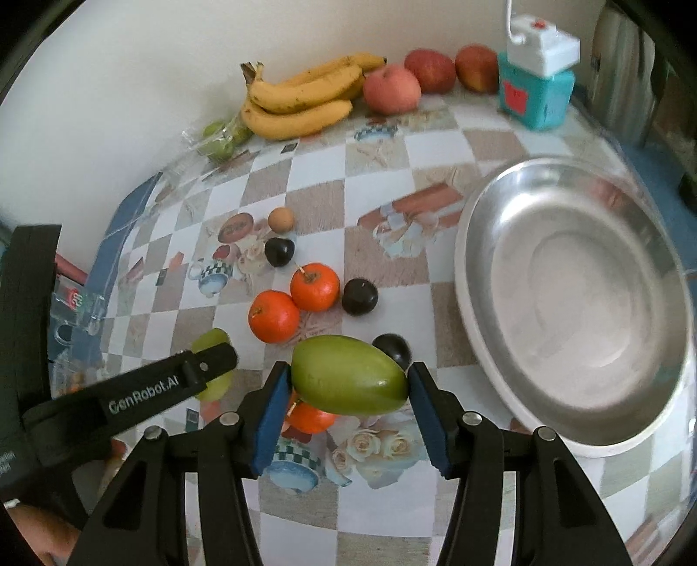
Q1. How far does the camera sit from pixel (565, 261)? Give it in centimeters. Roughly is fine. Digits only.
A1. 16

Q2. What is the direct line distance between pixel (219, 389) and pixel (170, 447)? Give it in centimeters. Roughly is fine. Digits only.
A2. 11

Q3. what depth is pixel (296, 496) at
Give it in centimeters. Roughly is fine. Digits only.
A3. 16

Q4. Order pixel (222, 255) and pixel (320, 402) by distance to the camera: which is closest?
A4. pixel (320, 402)

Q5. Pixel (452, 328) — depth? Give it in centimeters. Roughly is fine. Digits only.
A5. 17

